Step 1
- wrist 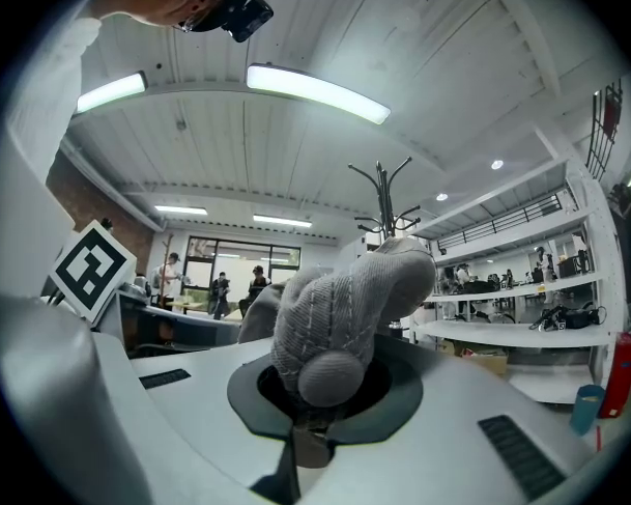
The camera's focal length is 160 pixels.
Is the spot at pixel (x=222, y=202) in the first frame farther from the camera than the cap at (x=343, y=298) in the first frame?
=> Yep
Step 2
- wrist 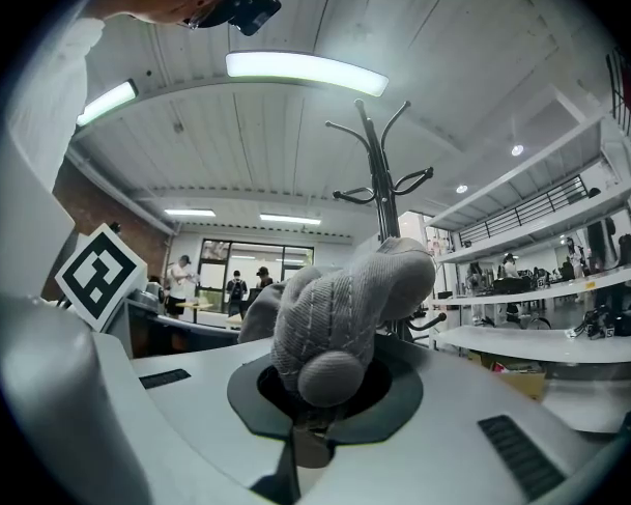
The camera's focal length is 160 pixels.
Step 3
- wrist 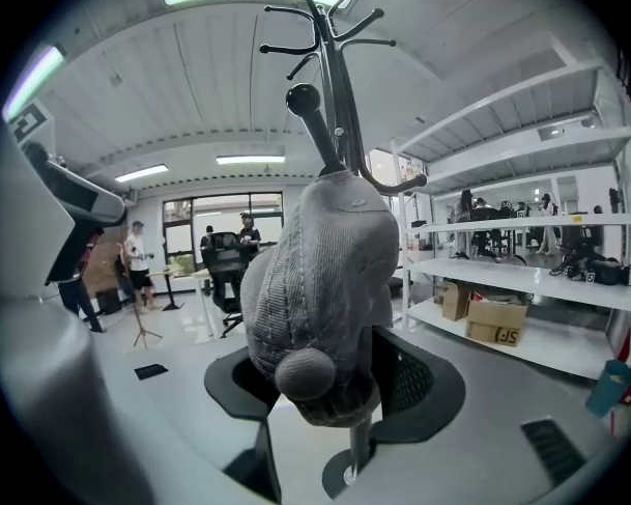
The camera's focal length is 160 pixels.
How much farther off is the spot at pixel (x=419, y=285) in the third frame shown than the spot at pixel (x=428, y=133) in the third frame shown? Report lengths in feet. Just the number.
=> 2.6
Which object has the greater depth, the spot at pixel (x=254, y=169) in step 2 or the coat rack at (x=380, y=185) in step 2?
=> spot at pixel (x=254, y=169) in step 2
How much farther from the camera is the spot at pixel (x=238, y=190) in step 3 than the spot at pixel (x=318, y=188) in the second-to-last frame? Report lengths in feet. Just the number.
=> 3.8
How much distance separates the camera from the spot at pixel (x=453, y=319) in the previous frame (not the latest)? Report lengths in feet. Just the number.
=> 9.9
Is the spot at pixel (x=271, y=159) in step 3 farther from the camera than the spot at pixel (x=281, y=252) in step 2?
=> Nope
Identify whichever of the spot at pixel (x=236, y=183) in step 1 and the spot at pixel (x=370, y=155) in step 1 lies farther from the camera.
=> spot at pixel (x=236, y=183) in step 1
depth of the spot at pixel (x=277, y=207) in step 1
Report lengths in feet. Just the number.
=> 10.2
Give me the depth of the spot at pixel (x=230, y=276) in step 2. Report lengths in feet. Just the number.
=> 13.6
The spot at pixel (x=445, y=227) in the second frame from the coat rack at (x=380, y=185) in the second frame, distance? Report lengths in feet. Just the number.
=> 5.5
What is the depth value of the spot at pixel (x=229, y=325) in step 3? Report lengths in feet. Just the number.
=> 5.9
